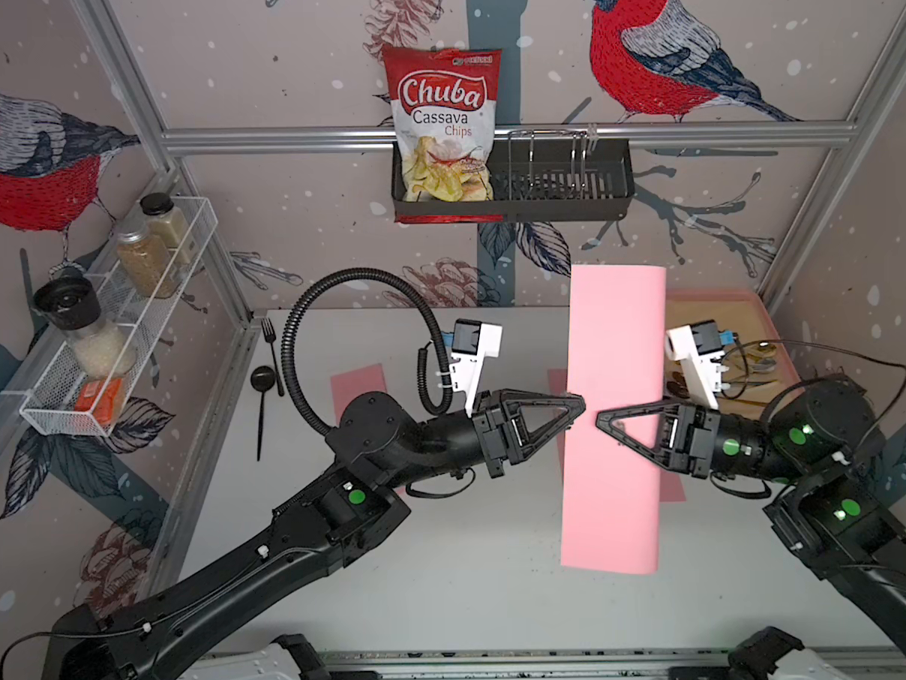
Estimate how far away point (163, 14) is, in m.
0.815
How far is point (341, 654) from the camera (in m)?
0.811
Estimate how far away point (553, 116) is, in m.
0.963
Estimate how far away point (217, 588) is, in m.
0.439
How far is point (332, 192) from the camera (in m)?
1.073
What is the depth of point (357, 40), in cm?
85.9
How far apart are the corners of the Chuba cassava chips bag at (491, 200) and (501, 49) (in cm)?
22.6
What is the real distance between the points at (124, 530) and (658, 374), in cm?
85.3
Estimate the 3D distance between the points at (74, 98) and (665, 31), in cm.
88.9
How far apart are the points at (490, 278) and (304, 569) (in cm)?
85.6
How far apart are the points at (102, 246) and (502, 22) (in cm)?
70.5
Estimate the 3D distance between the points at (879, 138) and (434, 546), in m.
1.023
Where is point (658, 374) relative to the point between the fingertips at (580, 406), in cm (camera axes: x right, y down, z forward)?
7.4, -3.2, -0.5
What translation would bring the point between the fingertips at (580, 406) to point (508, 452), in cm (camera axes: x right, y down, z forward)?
-7.1, 4.2, -1.4
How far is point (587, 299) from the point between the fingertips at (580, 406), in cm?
10.5
